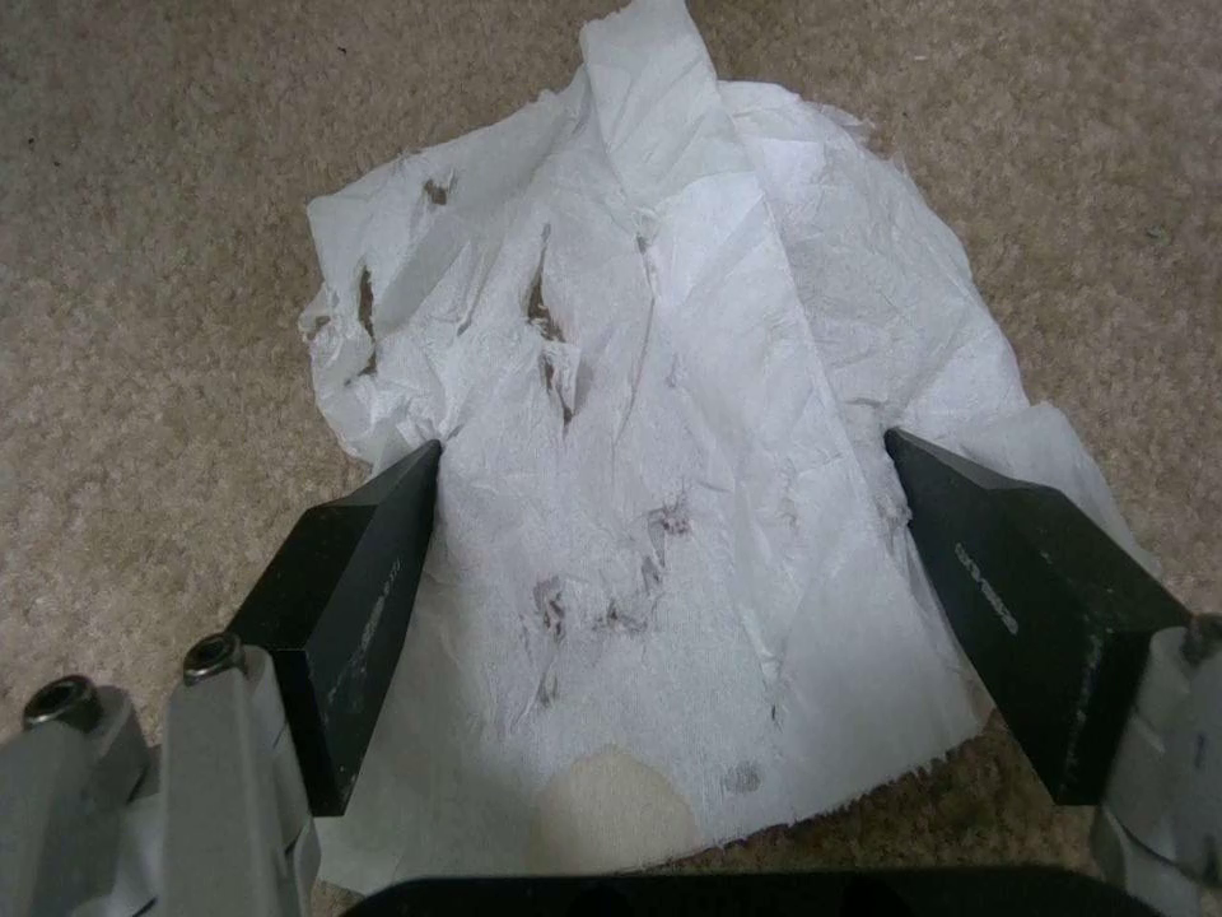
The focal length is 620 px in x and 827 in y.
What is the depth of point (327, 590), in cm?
8.8
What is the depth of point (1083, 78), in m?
0.15
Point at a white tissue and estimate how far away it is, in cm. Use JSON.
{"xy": [663, 303], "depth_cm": 12.2}
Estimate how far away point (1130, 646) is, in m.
0.08
